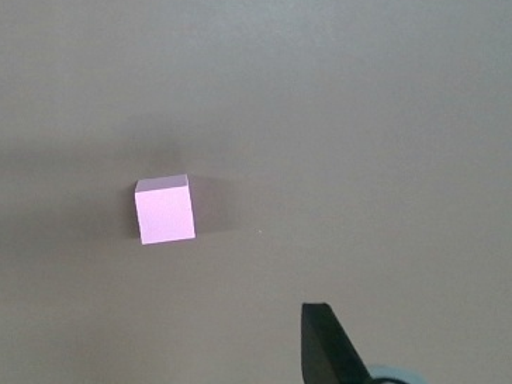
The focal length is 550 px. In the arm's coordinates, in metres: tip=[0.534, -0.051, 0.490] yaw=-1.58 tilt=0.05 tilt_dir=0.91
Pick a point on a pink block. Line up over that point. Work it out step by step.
Pink block: pixel (163, 197)
Going straight down, the gripper lands at: (181, 130)
Gap right in the image ≈ -0.019 m
Gap up in the image ≈ -0.068 m
Image right, in the arm's axes = (cos(yaw), sin(yaw)) = (cos(-1.58), sin(-1.58)) = (-0.009, -1.000)
Image up, in the arm's axes = (-sin(yaw), cos(yaw)) = (1.000, -0.009)
Move = gap right × image right + gap up × image up = -0.019 × (-0.009, -1.000) + (-0.068) × (1.000, -0.009) = (-0.068, 0.020) m
Goal = tip + move = (0.534, -0.051) + (-0.068, 0.020) = (0.466, -0.031) m
Length of the move = √((-0.068)² + 0.020²) = 0.071 m
Lined up before the move (within 0.02 m)? 0.071 ≥ 0.02, so no
